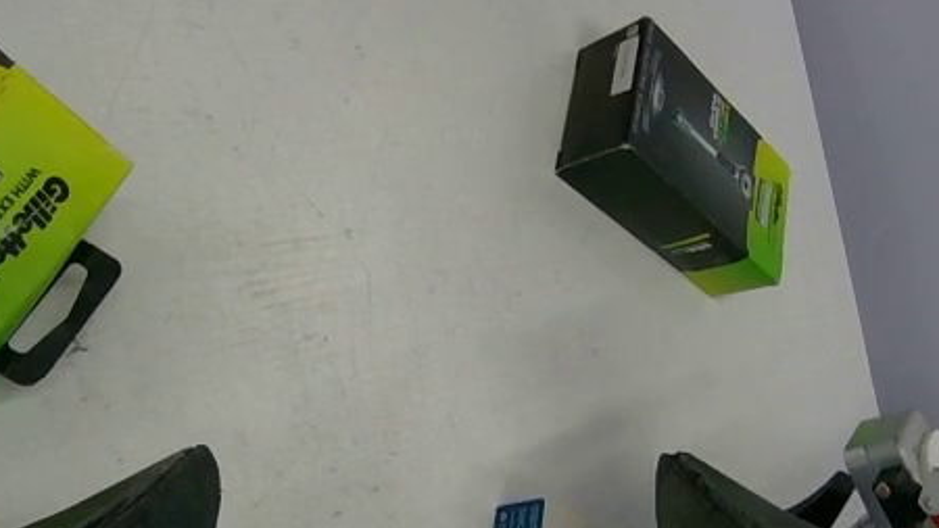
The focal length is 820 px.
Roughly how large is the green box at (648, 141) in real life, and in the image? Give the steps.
Actual size ≈ 20.0 cm
Edges: (576, 69), (781, 274)
Size in the image = √((781 - 576)² + (274 - 69)²) = 290 px
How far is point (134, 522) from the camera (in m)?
0.111
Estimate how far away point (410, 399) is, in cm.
40.7
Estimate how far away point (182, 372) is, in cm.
33.0
